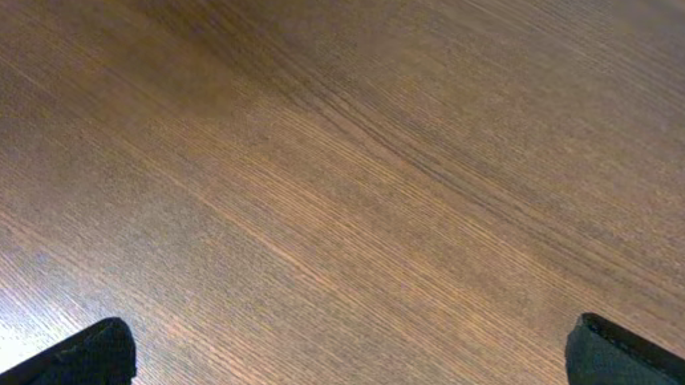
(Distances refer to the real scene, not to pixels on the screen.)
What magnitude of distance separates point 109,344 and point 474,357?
246 millimetres

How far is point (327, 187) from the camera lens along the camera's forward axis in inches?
12.49

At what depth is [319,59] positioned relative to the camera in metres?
0.355

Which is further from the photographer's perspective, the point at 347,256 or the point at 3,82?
the point at 3,82

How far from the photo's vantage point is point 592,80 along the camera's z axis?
0.348 meters

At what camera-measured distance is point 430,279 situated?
11.60 inches

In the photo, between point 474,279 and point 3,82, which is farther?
point 3,82

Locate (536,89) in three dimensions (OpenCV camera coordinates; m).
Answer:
(0.159, -0.084, 0.345)

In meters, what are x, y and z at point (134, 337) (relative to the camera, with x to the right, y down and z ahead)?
(-0.134, 0.094, 0.283)

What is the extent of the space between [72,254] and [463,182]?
0.281m

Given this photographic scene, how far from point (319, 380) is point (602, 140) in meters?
0.277

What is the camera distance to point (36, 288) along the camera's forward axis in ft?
0.965

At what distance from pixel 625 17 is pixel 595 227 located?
20.4 centimetres

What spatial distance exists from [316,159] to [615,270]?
228 millimetres

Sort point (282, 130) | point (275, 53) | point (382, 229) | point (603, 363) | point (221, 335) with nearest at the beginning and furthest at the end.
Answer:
point (603, 363) < point (221, 335) < point (382, 229) < point (282, 130) < point (275, 53)

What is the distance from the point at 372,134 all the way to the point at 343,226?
0.249ft

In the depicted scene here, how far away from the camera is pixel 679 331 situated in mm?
282

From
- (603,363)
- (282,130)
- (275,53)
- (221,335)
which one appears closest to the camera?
(603,363)

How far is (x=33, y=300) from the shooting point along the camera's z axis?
0.957 feet

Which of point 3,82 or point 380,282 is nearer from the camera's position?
point 380,282

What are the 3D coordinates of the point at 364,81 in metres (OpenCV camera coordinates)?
(0.018, -0.090, 0.347)

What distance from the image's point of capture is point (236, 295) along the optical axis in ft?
0.958

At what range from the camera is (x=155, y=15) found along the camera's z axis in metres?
0.370
